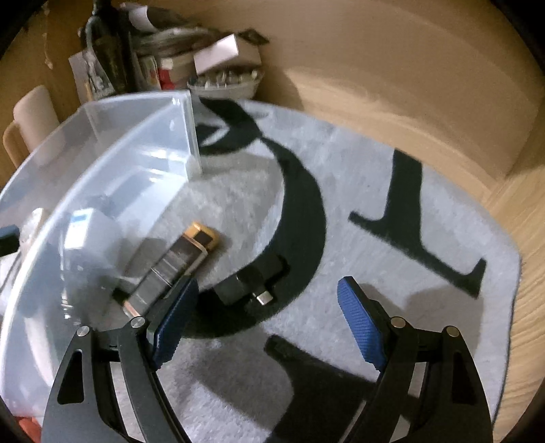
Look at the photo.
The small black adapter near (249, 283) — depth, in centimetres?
12 centimetres

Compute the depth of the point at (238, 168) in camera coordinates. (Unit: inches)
7 inches

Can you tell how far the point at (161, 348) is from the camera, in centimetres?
6 centimetres

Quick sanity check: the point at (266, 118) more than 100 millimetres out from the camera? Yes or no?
yes

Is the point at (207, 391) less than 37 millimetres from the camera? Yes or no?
no

